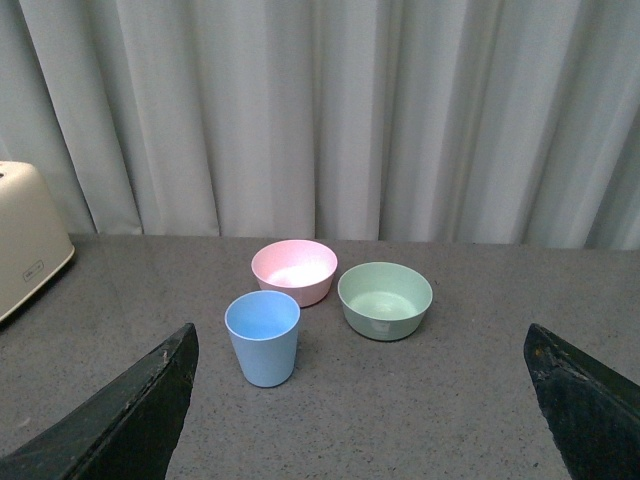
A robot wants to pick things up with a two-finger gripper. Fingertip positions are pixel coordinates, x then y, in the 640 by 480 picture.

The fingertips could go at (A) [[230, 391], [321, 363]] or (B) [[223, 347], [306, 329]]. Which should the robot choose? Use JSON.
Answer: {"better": "B", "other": "misses"}

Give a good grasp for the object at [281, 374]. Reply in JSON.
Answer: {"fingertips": [[221, 339], [306, 329]]}

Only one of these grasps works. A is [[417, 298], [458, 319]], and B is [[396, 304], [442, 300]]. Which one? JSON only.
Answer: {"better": "B", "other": "finger_hits_object"}

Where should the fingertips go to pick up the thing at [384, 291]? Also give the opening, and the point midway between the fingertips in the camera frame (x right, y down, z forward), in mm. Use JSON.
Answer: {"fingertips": [[322, 317], [366, 313]], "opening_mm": 58, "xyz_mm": [30, 89, 505]}

